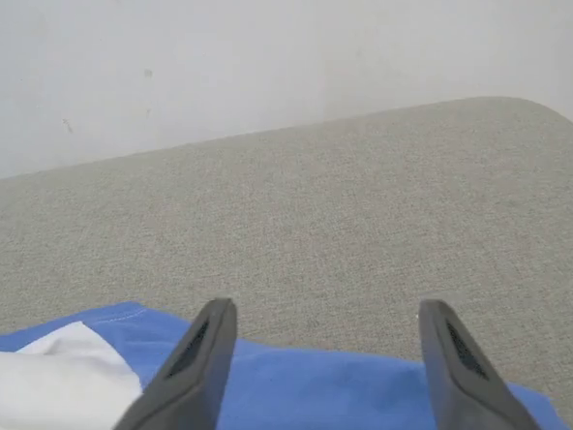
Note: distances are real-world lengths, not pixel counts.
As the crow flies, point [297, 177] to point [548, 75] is 18.7 in.
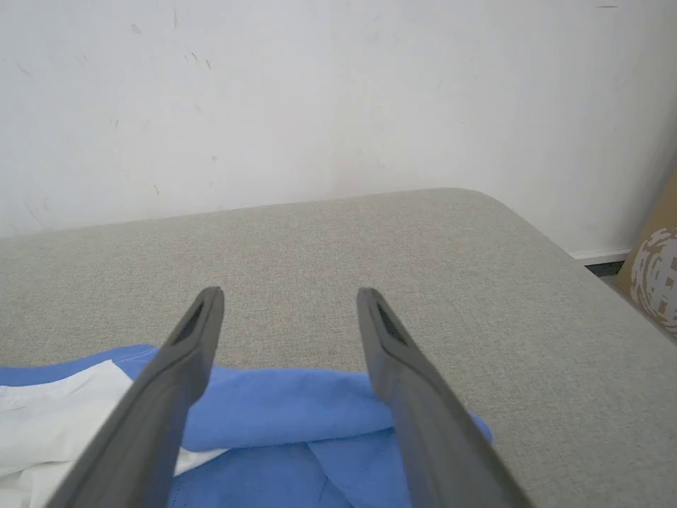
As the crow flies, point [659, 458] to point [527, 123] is 23.5 in.
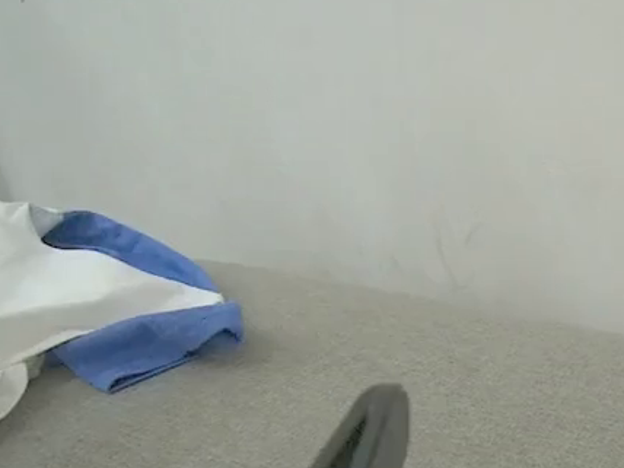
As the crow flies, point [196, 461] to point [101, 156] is 26.9 in.
